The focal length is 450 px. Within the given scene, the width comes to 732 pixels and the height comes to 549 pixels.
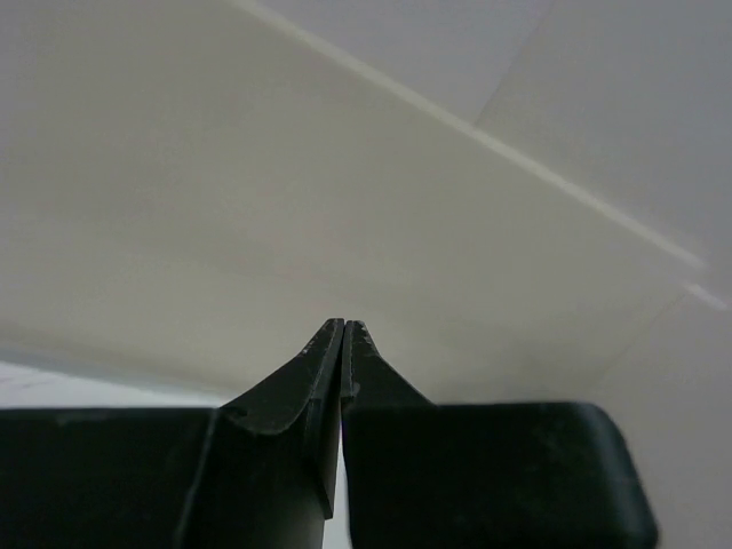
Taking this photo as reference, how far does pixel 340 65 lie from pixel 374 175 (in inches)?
5.46

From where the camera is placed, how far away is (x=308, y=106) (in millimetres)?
520

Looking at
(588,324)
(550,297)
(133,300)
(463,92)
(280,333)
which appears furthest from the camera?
(588,324)

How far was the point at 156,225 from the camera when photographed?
565mm

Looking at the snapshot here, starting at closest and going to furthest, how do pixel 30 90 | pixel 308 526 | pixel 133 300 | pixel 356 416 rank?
1. pixel 356 416
2. pixel 308 526
3. pixel 30 90
4. pixel 133 300

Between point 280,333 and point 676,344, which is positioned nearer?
point 280,333

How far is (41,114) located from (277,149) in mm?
252

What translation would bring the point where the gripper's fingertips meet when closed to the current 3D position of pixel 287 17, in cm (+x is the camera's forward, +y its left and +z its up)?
(32.1, 7.0, 29.6)

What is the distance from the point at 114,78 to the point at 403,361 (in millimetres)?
585

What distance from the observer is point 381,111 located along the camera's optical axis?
54.0 centimetres

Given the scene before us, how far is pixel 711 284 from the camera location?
79.9cm

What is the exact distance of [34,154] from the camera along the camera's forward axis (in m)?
0.495

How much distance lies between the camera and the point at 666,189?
2.272 feet

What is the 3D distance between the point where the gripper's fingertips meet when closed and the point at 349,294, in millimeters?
531

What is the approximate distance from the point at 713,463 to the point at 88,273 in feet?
3.170

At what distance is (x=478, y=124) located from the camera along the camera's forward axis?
57.7 cm

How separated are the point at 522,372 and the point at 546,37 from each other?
0.582m

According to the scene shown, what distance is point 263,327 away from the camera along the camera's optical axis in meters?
0.687

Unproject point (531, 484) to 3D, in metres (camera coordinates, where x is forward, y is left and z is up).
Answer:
(0.030, -0.012, -0.014)

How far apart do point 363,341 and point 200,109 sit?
46.8cm

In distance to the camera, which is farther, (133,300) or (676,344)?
(676,344)

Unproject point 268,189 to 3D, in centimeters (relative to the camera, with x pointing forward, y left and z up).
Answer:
(56.6, 11.3, 11.6)

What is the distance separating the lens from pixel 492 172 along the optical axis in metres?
0.614

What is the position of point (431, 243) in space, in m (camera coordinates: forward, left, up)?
(0.656, -0.109, 0.056)

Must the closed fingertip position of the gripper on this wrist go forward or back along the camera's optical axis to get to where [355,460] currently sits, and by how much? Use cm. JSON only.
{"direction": "back", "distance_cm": 11.7}

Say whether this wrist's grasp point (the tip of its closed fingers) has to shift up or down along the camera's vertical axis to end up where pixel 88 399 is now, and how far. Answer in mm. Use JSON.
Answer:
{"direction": "down", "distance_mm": 147}

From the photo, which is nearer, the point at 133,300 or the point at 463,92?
the point at 463,92
